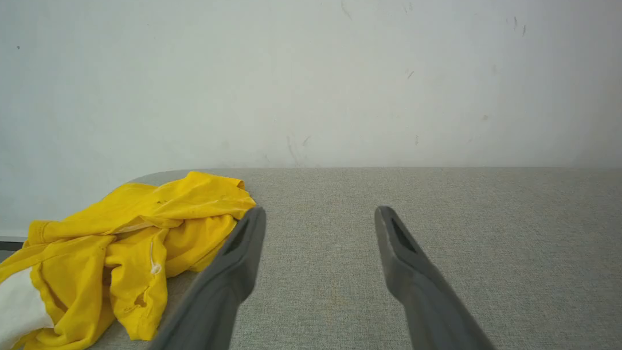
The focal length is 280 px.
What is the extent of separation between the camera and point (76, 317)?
0.750 ft

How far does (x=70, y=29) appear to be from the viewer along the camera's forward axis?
1.781 ft

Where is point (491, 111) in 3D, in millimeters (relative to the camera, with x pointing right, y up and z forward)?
(346, 122, 524)

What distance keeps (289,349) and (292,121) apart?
44.3 centimetres

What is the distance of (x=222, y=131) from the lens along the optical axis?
2.037ft

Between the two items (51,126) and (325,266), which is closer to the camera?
(325,266)

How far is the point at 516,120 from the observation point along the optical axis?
52.5 cm

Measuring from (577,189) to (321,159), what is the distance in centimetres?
43.9

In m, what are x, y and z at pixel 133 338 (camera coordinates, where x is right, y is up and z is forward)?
(-0.142, -0.132, 0.235)

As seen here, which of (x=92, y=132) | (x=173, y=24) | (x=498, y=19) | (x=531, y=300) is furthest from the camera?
(x=92, y=132)

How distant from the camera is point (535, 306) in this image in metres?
0.22

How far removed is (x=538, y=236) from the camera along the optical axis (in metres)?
0.29

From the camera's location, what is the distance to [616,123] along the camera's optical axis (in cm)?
50.0

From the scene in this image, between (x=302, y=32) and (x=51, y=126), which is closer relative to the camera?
(x=302, y=32)

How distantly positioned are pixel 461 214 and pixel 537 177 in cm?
17.9

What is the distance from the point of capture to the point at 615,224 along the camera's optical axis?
297 millimetres

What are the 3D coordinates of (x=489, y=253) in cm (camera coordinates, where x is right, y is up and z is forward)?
(17.8, -7.9, 27.3)

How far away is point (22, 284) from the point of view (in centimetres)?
22.8

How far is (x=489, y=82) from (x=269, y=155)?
458 mm

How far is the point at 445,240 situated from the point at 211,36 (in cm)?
50.6

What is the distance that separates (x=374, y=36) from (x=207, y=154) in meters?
0.43

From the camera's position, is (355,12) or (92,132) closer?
(355,12)

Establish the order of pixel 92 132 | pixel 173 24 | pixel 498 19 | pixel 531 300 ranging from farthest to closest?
pixel 92 132 > pixel 173 24 > pixel 498 19 > pixel 531 300
